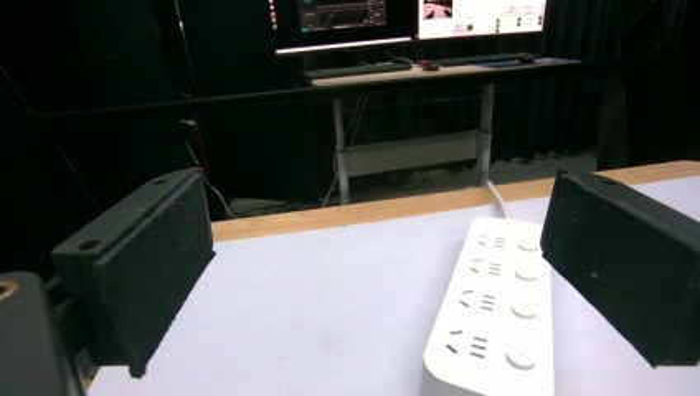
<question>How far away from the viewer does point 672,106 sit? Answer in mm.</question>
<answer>approximately 1184 mm</answer>
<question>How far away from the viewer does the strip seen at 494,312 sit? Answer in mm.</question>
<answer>approximately 239 mm</answer>
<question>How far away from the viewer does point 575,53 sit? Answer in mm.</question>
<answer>approximately 2222 mm</answer>
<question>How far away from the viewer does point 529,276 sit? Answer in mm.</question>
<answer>approximately 270 mm</answer>
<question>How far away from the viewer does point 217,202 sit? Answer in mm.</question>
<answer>approximately 1850 mm</answer>
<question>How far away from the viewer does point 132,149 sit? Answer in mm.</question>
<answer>approximately 1377 mm</answer>
